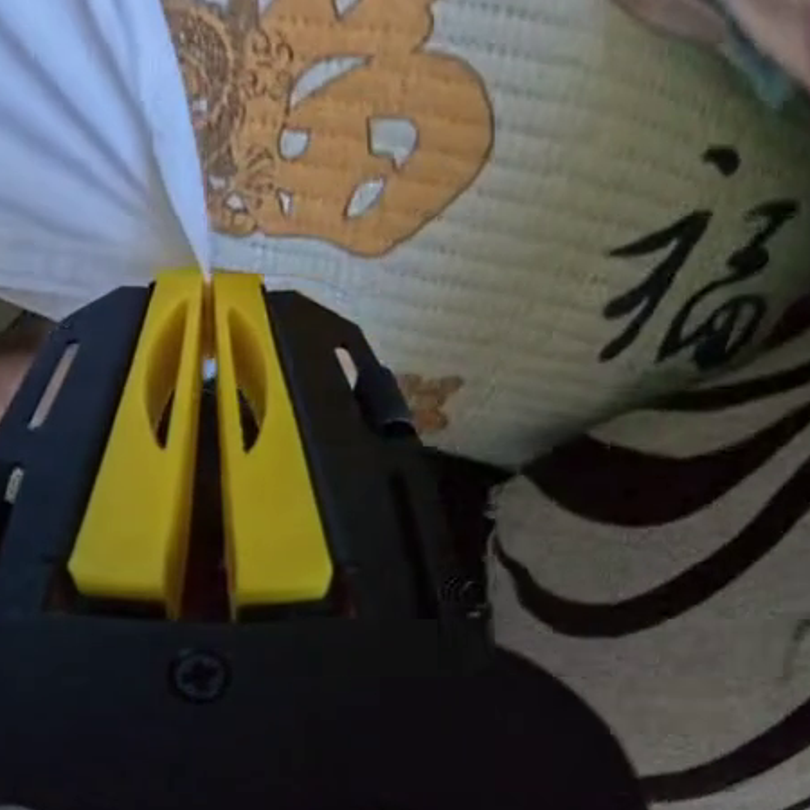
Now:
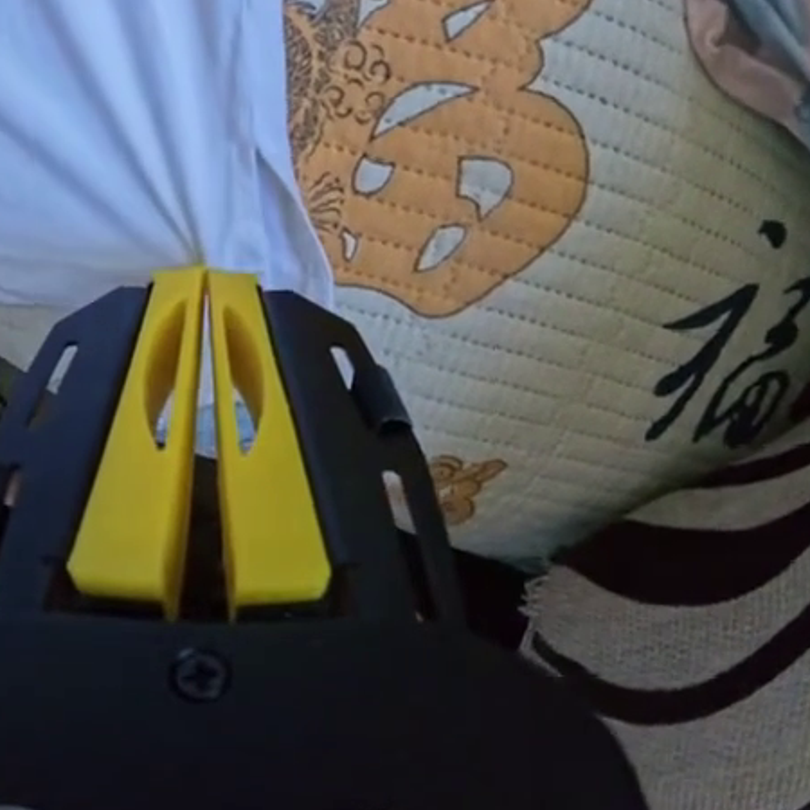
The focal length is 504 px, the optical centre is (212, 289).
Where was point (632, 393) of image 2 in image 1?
[579, 316]
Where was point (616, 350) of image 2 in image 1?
[554, 277]
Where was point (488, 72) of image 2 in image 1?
[381, 41]
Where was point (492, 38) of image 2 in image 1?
[381, 9]
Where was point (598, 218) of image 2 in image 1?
[513, 159]
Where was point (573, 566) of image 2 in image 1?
[532, 477]
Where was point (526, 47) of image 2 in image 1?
[416, 12]
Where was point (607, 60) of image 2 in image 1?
[502, 10]
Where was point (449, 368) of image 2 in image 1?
[391, 299]
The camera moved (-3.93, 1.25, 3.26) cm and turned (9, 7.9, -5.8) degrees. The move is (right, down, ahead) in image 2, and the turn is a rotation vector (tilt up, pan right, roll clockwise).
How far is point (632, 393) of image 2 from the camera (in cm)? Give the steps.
In image 1: (579, 316)
Lens distortion: too large to triangulate
Estimated depth ≈ 14.2 cm
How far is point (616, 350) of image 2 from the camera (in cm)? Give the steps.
In image 1: (554, 277)
Lens distortion: too large to triangulate
Estimated depth ≈ 13.9 cm
